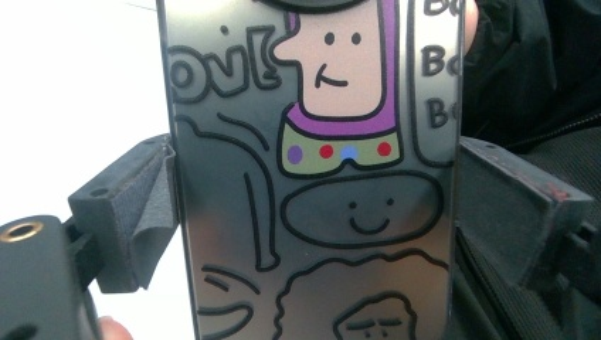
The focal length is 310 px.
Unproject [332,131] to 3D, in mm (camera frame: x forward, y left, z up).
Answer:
(78, -8, 10)

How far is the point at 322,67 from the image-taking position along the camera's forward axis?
74mm

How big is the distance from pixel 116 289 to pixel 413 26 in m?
0.093

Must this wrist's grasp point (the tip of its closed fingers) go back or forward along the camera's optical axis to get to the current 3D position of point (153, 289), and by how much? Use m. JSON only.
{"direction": "forward", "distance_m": 0.047}

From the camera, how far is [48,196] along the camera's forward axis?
179 millimetres

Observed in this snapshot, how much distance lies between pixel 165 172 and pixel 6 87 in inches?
10.29

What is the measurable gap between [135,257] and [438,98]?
0.272 feet

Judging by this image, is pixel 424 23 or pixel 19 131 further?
pixel 19 131

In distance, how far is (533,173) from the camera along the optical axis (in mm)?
70

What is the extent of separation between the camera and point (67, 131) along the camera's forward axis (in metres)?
0.219

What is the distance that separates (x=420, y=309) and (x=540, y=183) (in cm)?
4.8

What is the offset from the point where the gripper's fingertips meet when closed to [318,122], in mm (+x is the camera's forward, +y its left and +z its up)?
(-31, 0, 7)

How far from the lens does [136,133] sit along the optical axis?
0.236 meters

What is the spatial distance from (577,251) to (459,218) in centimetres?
2.8

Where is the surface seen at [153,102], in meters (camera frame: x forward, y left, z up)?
(0.269, 0.129, 0.059)

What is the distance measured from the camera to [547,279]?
6.7 centimetres

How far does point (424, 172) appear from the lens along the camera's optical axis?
0.082 metres

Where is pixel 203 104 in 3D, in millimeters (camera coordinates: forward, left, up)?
(74, 24, 16)

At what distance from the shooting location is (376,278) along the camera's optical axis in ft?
0.282

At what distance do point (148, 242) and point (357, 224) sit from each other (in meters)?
0.053

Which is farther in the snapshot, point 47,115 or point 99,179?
point 47,115

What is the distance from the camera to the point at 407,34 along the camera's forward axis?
7.5 cm

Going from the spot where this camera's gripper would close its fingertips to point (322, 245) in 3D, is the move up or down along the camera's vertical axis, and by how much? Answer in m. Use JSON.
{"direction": "down", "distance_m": 0.025}

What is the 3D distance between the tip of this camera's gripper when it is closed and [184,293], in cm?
10.6
